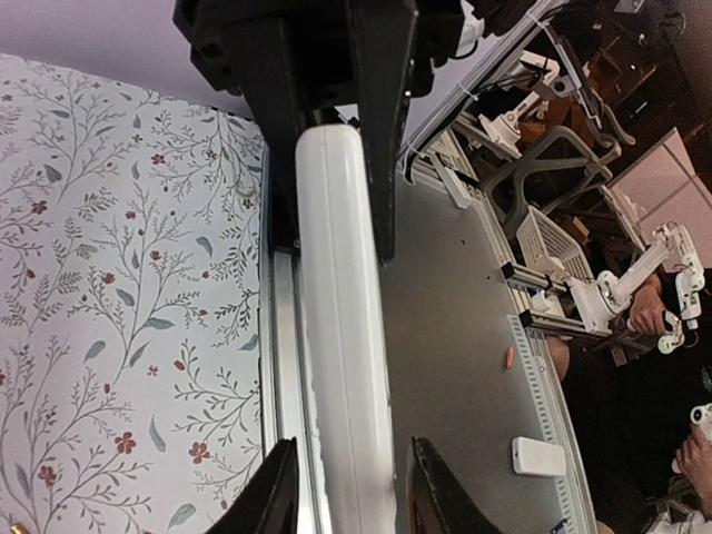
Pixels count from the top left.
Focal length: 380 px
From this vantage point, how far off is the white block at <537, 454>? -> Approximately 18.4 in
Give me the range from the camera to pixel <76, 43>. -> Approximately 16.8 in
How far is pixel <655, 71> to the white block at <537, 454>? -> Approximately 177.4 in
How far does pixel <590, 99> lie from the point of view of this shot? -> Approximately 19.8 in
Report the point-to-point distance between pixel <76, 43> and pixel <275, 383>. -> Approximately 23.6 in
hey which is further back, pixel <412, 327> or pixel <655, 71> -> Pixel <655, 71>
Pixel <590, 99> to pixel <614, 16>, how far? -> Approximately 7.1 in
